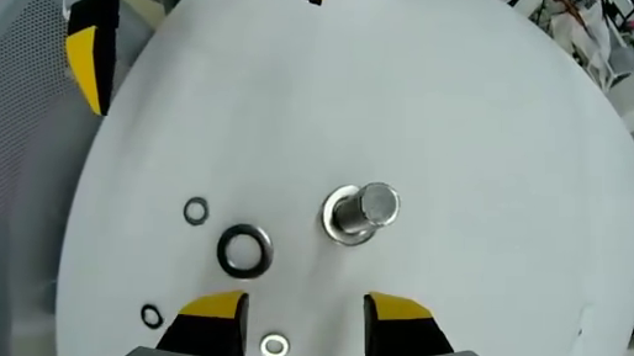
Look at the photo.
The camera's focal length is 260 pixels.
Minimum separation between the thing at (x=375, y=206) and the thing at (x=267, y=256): 41 mm
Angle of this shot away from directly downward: 15°
